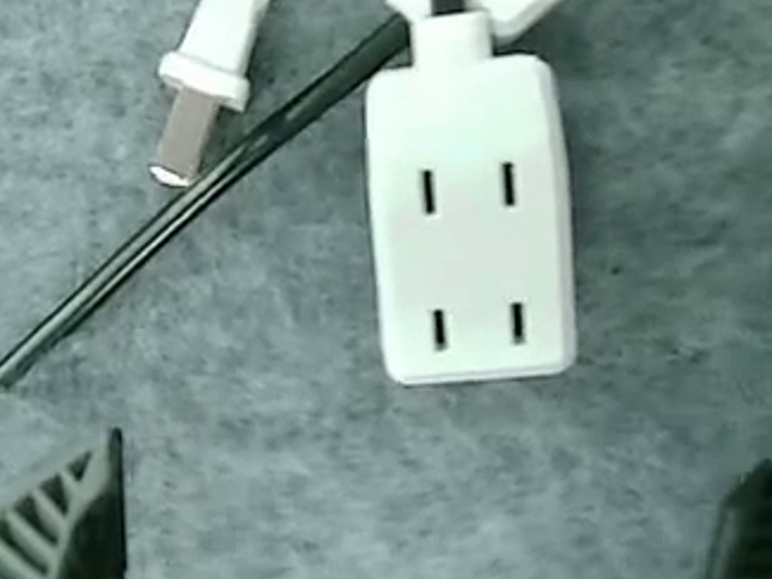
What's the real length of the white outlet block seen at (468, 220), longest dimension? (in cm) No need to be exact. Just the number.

5

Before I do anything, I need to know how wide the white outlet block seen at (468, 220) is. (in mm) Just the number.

29

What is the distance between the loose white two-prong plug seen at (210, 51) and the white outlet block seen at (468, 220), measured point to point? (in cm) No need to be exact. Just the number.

5

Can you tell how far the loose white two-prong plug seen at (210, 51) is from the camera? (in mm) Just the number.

175

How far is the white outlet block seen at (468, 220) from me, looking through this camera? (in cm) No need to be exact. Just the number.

16

